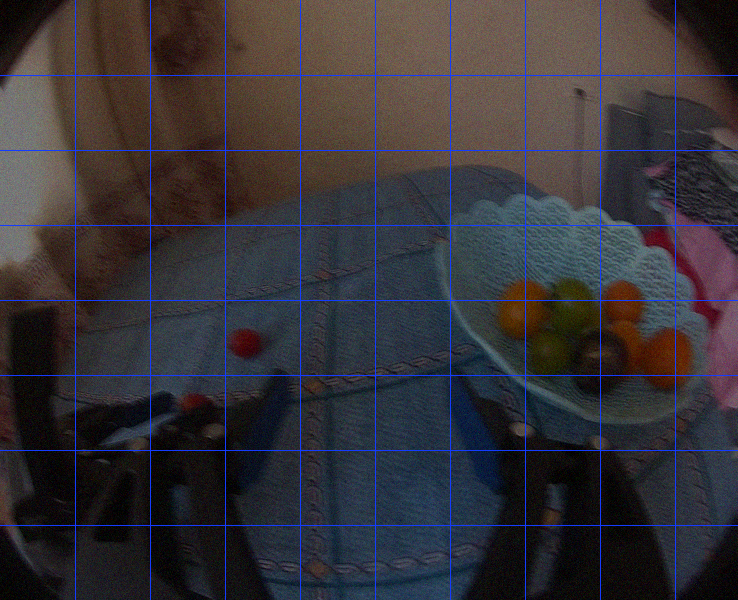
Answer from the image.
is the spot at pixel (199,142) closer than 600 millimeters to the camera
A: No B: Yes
A
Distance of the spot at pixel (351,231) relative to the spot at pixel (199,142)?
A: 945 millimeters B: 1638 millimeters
A
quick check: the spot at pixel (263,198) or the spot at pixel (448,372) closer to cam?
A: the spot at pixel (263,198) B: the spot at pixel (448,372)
B
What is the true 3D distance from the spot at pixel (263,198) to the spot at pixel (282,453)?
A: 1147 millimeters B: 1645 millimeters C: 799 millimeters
A
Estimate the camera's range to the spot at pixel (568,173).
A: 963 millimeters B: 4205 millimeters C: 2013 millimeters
A
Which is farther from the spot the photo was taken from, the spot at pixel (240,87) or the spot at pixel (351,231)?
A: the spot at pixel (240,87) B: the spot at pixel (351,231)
A
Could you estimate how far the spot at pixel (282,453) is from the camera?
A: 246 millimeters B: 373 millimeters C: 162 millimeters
C
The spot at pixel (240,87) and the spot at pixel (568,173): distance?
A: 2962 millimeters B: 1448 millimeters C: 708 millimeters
B
